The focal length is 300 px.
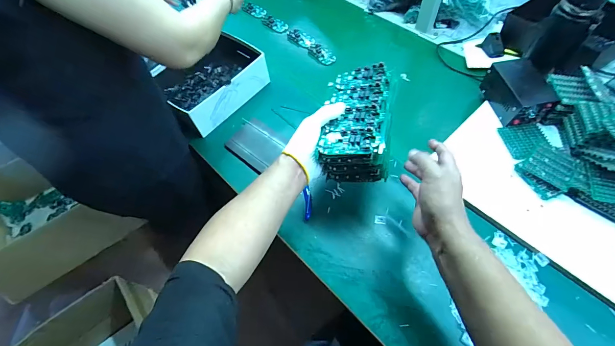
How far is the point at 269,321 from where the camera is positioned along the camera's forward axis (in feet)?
3.925

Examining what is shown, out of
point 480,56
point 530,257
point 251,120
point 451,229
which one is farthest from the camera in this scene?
point 480,56

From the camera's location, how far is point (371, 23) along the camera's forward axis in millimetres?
948

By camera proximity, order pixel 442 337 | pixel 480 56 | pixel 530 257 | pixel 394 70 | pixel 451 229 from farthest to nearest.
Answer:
pixel 394 70
pixel 480 56
pixel 530 257
pixel 442 337
pixel 451 229

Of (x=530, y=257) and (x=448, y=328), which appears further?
(x=530, y=257)

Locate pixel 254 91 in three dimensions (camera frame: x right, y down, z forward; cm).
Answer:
(-13.6, -21.2, 77.2)

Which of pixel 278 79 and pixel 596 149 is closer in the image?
pixel 596 149

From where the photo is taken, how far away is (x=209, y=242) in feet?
1.362

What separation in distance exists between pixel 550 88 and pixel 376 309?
588mm

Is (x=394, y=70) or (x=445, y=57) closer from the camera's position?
(x=445, y=57)

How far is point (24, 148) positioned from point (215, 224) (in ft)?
1.233

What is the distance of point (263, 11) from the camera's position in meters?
1.001

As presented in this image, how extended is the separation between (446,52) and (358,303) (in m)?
0.709

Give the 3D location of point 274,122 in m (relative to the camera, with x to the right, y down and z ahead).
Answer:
(-0.080, -0.121, 0.714)

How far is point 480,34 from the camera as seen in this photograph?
0.824 m

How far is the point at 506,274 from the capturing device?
33.9 centimetres

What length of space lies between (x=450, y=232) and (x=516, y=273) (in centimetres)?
25.7

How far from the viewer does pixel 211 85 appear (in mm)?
800

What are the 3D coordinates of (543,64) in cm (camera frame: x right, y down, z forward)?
(52.0, -24.0, 65.8)

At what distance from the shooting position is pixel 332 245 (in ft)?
1.876

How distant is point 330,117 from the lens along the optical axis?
506 mm

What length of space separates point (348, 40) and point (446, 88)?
36.4 centimetres

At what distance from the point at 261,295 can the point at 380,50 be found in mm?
1025
